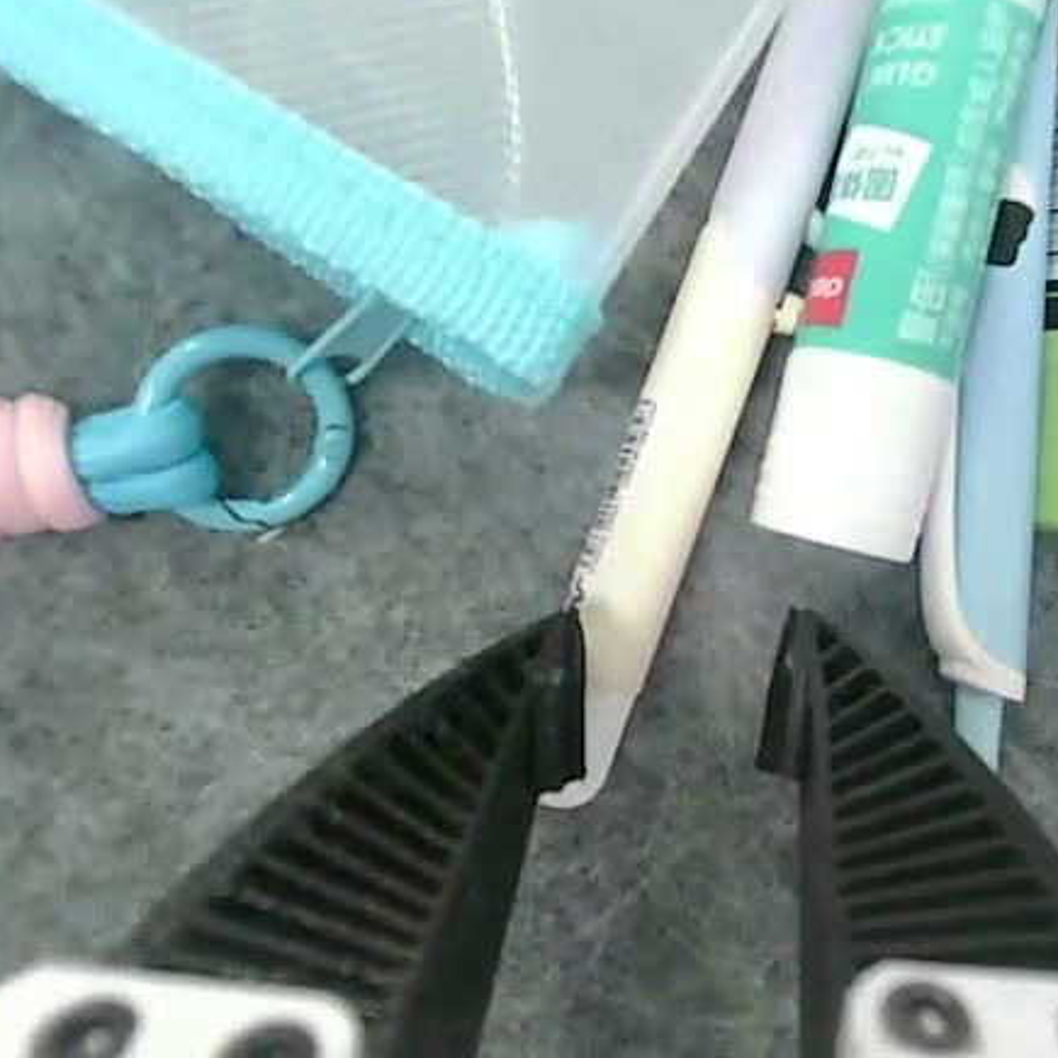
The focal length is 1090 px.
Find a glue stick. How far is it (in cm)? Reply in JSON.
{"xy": [867, 400], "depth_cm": 12.3}
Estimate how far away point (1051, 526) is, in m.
0.141
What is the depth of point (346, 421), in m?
0.128
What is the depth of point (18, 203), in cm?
12.5
